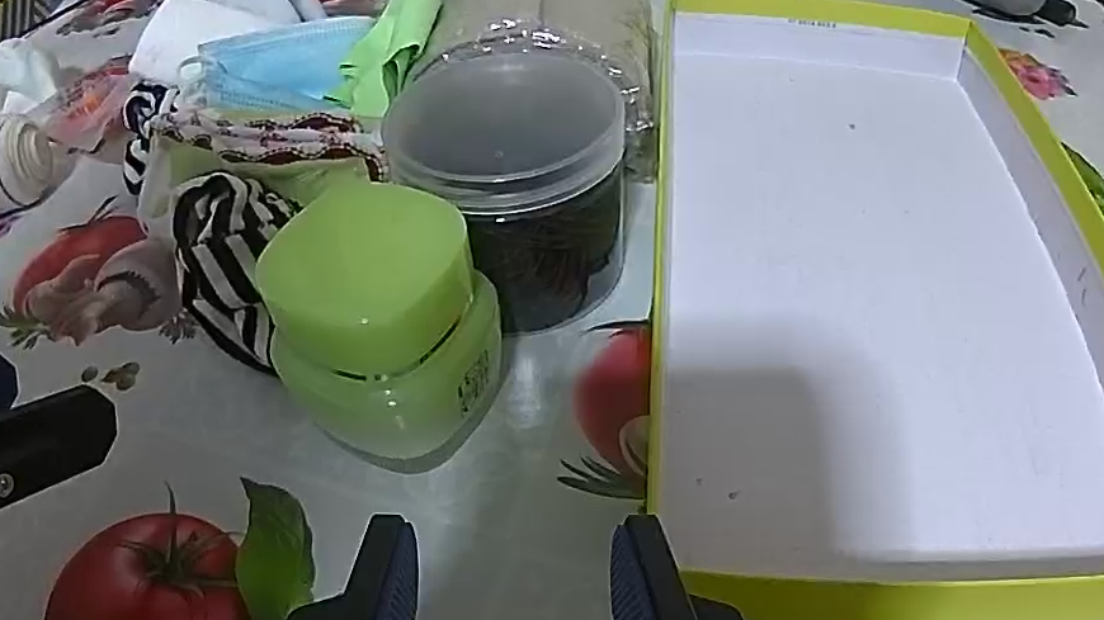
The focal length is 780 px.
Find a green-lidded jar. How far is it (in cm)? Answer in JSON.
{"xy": [387, 342], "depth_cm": 17.1}
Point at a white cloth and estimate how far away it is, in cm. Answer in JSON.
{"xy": [0, 159], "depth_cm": 30.1}
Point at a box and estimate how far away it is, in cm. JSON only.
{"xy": [924, 411], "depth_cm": 20.2}
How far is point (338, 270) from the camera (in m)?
0.178
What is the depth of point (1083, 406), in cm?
19.3
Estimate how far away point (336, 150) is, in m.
0.238
